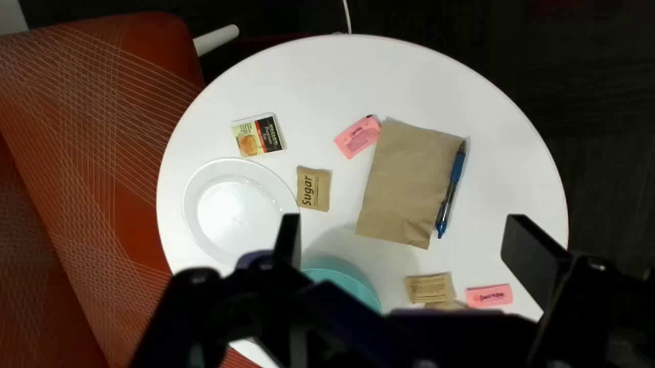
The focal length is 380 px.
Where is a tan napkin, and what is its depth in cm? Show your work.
Pixel: (409, 184)
Opposite edges: (392, 240), (423, 128)
Span in pixels = √((423 - 392)² + (240 - 128)²) = 116 px
Physical span ≈ 15.5 cm
Distance = focal length × physical span / span in pixels = 380 × 15.5 / 116 = 50.8 cm
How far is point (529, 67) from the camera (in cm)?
108.8
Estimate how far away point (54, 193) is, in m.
0.910
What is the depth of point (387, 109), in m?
0.468
